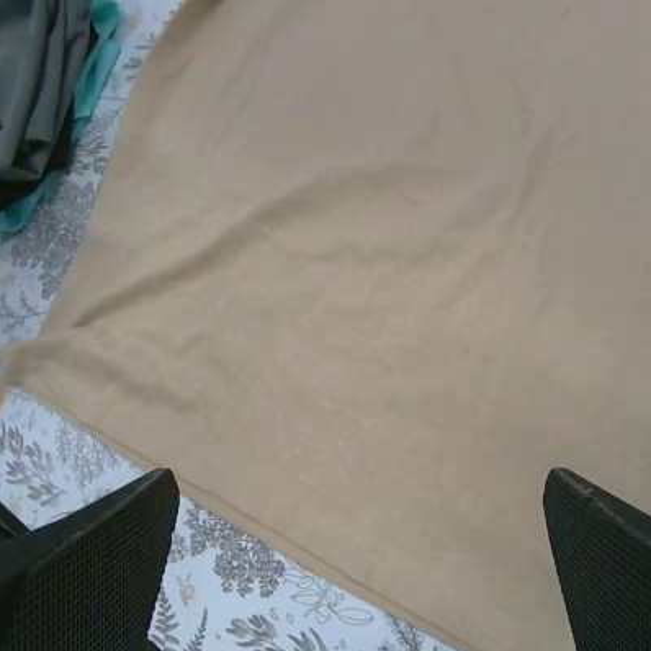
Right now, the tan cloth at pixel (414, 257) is 24 cm from the gripper tips.
